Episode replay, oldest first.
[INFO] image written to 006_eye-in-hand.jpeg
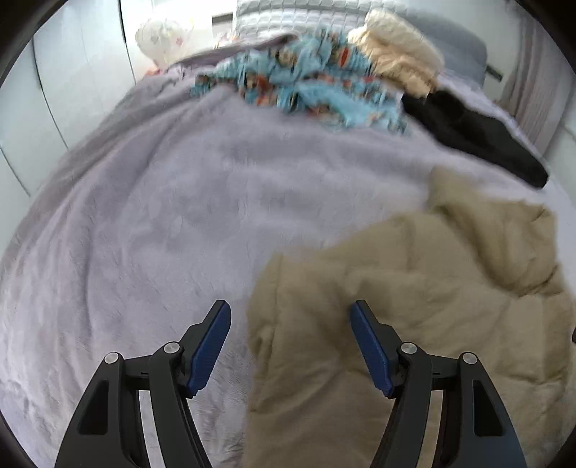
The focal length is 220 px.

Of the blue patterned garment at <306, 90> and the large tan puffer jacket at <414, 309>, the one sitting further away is the blue patterned garment.
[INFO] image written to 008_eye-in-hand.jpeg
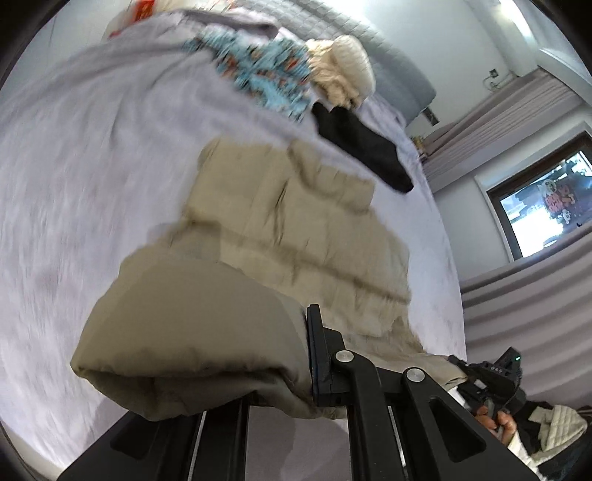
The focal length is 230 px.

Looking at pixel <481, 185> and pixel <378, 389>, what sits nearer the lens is pixel <378, 389>.
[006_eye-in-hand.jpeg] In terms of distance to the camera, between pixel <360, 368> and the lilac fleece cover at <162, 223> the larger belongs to the lilac fleece cover at <162, 223>.
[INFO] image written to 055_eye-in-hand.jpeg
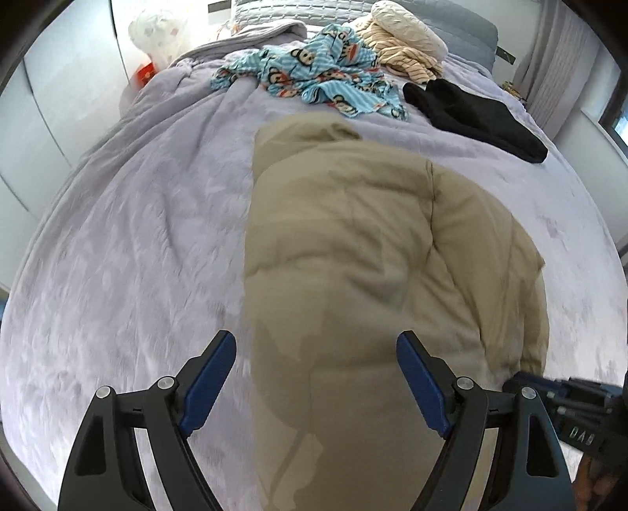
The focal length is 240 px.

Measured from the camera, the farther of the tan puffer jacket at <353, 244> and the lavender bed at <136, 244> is the lavender bed.
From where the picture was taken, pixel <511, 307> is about 0.14 m away.
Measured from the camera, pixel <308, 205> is 0.16 m away.
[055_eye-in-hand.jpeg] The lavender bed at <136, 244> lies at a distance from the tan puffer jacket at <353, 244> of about 0.29 m.
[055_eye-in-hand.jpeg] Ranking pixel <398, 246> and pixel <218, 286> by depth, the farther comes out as pixel <218, 286>.
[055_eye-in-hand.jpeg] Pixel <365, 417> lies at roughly 0.12 m from the camera.
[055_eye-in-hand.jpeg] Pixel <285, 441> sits 0.12 m from the camera.
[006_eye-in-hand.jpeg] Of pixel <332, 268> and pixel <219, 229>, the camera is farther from pixel <219, 229>.
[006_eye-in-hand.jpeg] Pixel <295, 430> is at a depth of 0.10 m.
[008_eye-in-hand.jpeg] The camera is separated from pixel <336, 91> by 0.86 m.
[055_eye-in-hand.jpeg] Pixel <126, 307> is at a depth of 0.23 m.
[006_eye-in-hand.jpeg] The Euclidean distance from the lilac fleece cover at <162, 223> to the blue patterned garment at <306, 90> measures 0.29 m.
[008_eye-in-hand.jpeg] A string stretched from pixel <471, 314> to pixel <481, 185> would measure 1.06 m.
